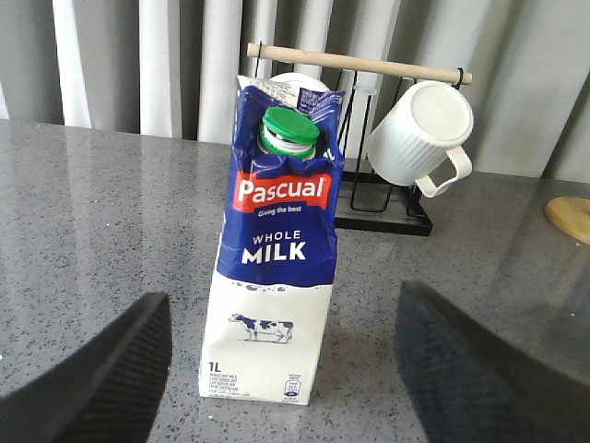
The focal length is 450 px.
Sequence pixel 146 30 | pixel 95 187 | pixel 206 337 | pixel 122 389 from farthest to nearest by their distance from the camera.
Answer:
pixel 146 30 → pixel 95 187 → pixel 206 337 → pixel 122 389

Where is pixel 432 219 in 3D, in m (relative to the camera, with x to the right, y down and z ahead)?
(0.172, 0.023, 0.567)

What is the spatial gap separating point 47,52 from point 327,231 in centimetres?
58.7

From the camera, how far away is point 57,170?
21.33 inches

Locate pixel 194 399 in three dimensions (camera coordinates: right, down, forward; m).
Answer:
(-0.068, 0.132, 0.303)

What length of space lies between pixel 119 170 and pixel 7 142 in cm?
15.7

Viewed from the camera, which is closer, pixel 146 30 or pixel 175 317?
pixel 175 317

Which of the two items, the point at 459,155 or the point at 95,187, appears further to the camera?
the point at 95,187

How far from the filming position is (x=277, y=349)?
27.9 centimetres

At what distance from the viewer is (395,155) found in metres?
0.475

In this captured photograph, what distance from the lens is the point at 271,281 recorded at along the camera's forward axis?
24.7cm

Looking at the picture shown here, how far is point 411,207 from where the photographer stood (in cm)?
56.8

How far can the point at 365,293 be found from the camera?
422 millimetres

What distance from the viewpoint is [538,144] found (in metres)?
0.695

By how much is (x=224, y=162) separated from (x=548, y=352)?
43.0cm

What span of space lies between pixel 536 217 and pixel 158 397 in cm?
62.2

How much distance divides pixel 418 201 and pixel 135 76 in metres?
0.439

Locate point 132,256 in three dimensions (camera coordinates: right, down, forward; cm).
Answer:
(-15.2, 5.1, 42.2)

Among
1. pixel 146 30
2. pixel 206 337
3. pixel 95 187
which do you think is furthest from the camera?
pixel 146 30

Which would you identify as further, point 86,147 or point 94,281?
point 86,147

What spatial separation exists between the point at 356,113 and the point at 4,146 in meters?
0.457

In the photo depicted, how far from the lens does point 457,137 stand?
43.7cm

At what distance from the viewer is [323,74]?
0.630m
